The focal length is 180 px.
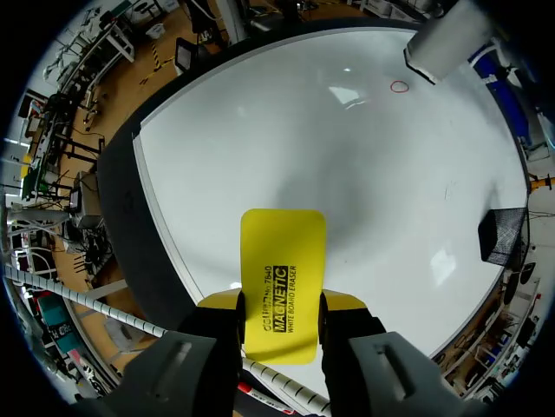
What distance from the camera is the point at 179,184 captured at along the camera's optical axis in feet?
0.62

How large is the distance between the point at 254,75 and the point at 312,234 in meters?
0.22

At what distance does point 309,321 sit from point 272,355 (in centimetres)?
3.4

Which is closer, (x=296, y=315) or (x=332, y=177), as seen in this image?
(x=296, y=315)

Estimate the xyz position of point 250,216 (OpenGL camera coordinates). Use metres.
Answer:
(-0.017, -0.002, -0.095)

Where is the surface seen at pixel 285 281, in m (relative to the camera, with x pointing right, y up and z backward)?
(0.002, -0.039, -0.099)

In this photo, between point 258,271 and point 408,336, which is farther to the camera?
point 408,336

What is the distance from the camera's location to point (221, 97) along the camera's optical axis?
190mm

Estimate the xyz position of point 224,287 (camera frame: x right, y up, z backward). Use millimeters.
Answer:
(-64, -83, -183)

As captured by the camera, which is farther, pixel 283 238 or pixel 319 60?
pixel 319 60

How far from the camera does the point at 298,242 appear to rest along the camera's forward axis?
0.09 m

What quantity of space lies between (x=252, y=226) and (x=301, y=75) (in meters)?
0.21

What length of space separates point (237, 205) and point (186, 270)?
0.10 metres

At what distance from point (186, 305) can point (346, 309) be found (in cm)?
20.2

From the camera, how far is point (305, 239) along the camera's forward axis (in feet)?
0.31

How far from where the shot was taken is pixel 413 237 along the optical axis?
172 mm

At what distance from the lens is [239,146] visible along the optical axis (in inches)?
7.33

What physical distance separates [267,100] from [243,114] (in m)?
0.03

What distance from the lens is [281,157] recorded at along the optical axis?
7.22 inches

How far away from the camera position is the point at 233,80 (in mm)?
190

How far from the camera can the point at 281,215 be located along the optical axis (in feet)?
0.31
